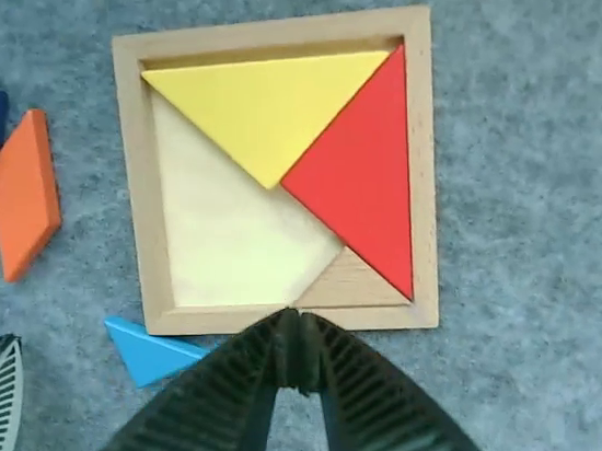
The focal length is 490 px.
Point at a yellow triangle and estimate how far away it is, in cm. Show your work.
Pixel: (265, 104)
Opposite edges: (265, 60), (275, 186)
Apparent size = sqrt((275 - 265)^2 + (186 - 60)^2) = 126 px
True size ≈ 4.5 cm
Depth = focal length * true size / apparent size = 490 * 4.5 / 126 = 17.5 cm
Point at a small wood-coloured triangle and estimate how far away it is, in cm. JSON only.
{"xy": [347, 282], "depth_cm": 18.8}
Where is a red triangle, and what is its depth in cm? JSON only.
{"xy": [363, 186], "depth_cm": 18.1}
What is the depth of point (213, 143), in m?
0.193
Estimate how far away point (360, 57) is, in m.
0.174
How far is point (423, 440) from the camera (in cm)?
8.5
